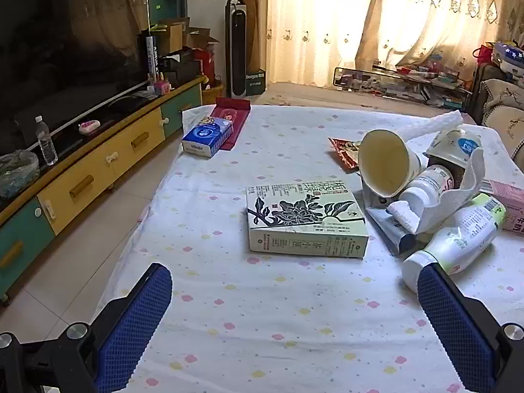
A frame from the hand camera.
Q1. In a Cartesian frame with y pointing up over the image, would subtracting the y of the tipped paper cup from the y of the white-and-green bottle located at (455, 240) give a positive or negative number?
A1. Negative.

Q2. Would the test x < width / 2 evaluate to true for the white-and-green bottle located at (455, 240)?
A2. No.

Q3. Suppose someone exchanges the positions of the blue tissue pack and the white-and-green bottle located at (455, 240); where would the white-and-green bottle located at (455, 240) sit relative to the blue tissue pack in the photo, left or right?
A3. Left.

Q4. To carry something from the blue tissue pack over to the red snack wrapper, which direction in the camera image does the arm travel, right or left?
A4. Right.

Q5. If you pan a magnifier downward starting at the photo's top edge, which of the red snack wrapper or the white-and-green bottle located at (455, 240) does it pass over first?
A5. The red snack wrapper.

